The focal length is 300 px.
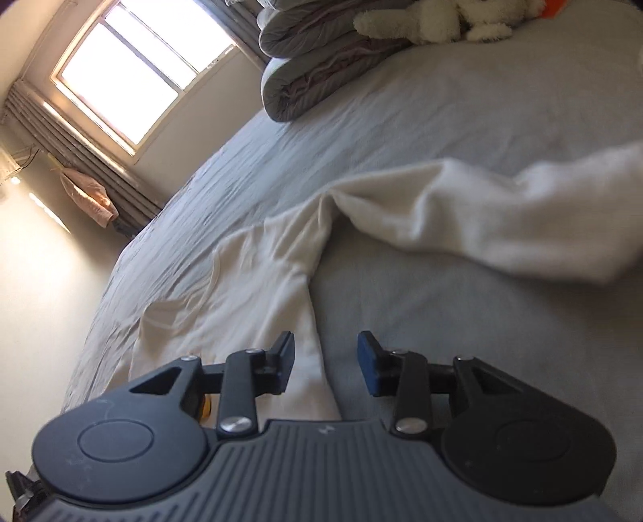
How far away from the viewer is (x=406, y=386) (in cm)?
7.4

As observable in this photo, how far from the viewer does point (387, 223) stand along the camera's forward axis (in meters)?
0.18

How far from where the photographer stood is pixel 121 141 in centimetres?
199.9

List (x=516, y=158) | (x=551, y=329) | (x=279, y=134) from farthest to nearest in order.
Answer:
(x=279, y=134) → (x=516, y=158) → (x=551, y=329)

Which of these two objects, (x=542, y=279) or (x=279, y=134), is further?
(x=279, y=134)

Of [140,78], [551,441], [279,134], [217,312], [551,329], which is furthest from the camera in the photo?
[140,78]

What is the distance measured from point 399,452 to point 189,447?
41 mm

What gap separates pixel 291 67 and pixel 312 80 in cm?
5.6

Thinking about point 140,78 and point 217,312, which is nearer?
point 217,312

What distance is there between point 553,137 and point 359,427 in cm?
21.2

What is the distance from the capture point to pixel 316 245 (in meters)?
0.22

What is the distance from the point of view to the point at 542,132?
154 millimetres

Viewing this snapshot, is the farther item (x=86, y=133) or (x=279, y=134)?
(x=86, y=133)

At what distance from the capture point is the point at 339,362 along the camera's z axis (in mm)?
161

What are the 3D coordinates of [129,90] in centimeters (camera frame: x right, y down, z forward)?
(-164.9, -149.7, 180.2)

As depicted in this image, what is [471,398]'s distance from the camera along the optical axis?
64 mm

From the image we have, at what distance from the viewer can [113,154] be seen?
199.0cm

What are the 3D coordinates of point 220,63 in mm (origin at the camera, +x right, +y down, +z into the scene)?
(-803, -1573, 1813)

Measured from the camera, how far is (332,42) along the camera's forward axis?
0.49 meters

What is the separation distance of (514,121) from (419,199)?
0.12 meters

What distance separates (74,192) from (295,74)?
2350 mm

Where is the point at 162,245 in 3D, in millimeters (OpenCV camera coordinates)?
(-478, -66, 791)

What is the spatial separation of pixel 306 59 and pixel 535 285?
62.1 centimetres
